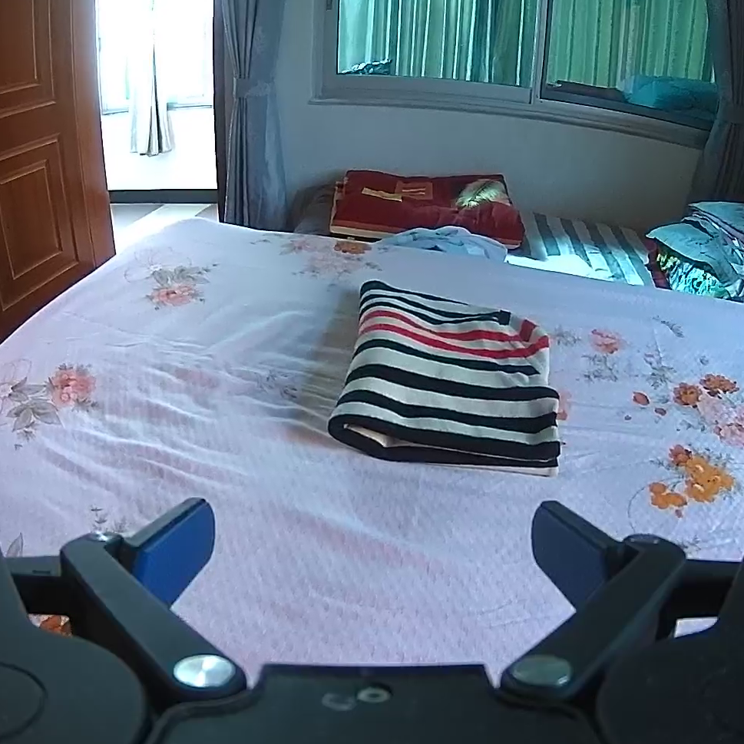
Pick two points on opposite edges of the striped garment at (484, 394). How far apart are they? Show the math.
Physical span ~ 21.7 cm
Opposite edges: (349, 362), (560, 412)
Span in the image = sqrt((560 - 349)**2 + (412 - 362)**2) = 217 px
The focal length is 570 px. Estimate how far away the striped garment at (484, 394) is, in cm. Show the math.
Distance from the camera = focal length * physical span / span in the image = 570 * 21.7 / 217 = 57.0 cm
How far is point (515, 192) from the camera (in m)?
2.192
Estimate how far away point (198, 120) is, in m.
3.558
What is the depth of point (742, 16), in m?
1.562
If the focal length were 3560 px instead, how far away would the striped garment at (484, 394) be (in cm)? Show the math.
Distance from the camera = focal length * physical span / span in the image = 3560 * 21.7 / 217 = 356.0 cm
